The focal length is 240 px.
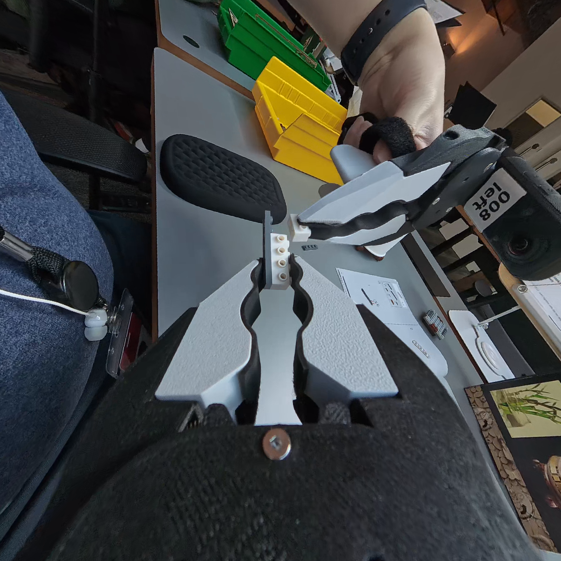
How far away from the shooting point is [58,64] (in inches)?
30.43

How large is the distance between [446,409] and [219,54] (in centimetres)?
81.6

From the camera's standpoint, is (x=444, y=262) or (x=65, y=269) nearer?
(x=65, y=269)

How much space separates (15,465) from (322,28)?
1.201 feet

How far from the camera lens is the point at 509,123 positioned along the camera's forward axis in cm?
370.2

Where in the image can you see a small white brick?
[299, 232]

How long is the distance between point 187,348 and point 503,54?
6795mm

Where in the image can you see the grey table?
(197, 121)

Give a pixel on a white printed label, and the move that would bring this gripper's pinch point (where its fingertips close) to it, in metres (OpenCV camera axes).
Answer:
(495, 202), offset (0.164, -0.046, 0.025)

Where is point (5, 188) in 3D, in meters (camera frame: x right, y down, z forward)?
(-0.154, -0.051, 0.132)

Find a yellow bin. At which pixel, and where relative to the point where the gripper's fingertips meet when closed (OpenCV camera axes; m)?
(300, 127), offset (0.037, -0.257, 0.263)

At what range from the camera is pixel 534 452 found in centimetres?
32.3

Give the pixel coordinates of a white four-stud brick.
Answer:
(280, 262)

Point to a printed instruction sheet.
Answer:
(379, 299)

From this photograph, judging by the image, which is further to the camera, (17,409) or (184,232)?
(184,232)

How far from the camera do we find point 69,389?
0.15 m

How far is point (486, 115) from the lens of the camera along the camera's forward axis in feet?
5.01

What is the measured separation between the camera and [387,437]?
2.01 inches

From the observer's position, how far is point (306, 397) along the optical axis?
0.23 m

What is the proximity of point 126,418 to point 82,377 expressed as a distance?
5.64 inches

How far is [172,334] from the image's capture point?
8.2 centimetres

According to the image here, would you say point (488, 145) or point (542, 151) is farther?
point (542, 151)

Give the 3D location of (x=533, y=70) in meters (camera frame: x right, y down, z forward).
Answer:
(3.761, -3.127, 3.500)
